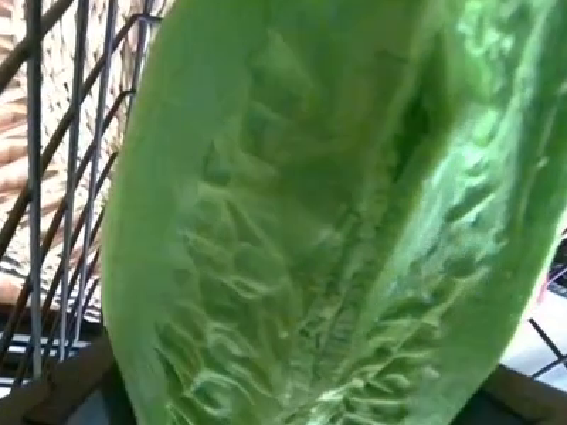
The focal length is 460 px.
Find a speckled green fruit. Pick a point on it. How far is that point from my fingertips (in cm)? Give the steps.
Where the fingertips would meet: at (268, 329), depth ≈ 10.9 cm
Speckled green fruit: at (362, 131), depth ≈ 5.5 cm
Forward = object depth - fingertip depth = 5.5 - 10.9 = -5.4 cm
Right of the fingertips ≈ 0.6 cm
Down from the fingertips ≈ -3.3 cm
Total distance = sqrt(forward^2 + right^2 + down^2) = sqrt((-5.4)^2 + 0.6^2 + (-3.3)^2) = 6.4 cm
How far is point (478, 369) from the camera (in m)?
0.070
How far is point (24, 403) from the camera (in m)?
0.063
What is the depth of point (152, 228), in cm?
6.8
